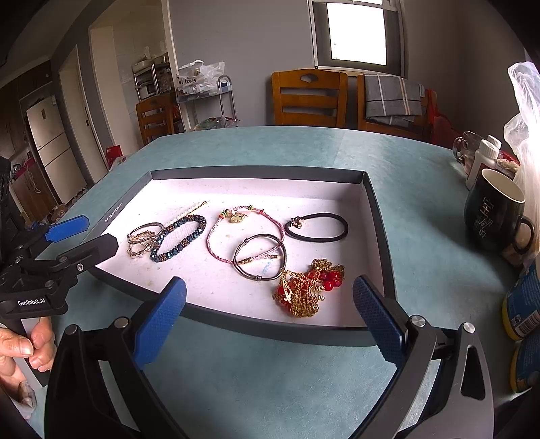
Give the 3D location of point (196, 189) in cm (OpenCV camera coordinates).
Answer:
(-9.7, -4.4, 27.0)

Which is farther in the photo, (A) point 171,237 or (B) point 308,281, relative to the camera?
(A) point 171,237

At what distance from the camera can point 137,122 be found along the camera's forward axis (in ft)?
6.356

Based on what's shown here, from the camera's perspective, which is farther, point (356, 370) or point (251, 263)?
point (251, 263)

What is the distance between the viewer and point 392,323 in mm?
63

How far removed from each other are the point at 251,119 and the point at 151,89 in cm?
163.1

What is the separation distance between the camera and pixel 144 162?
0.424 meters

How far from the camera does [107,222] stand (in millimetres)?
201

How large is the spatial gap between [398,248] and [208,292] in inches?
7.12

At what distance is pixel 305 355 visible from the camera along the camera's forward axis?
11.8 centimetres

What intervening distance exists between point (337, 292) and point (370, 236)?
60 mm

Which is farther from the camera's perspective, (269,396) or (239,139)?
(239,139)

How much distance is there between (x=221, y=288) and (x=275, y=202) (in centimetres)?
12.1

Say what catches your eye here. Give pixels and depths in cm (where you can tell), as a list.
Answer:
- blue beaded bracelet (199, 233)
- black hair tie (345, 227)
- black mug (494, 209)
- white bottle (481, 162)
- dark shallow box (378, 236): 14.8 cm
- pink cord bracelet (236, 216)

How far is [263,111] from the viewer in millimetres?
1165

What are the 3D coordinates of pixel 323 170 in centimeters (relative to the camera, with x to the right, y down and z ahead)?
(6.0, -5.6, 21.7)

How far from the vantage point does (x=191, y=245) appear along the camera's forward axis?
0.661 feet

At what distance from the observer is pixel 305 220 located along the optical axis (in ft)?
0.702
